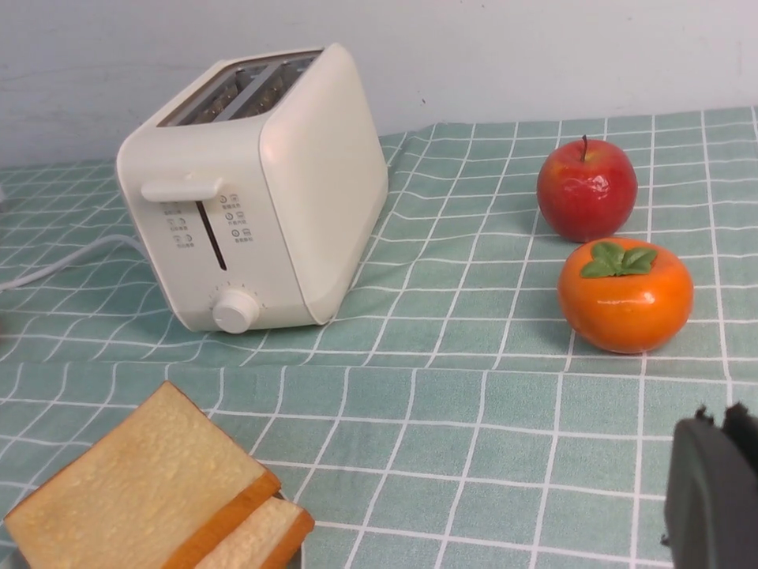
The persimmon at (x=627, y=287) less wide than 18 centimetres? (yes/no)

Yes

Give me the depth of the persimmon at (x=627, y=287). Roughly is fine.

Approximately 17 inches.

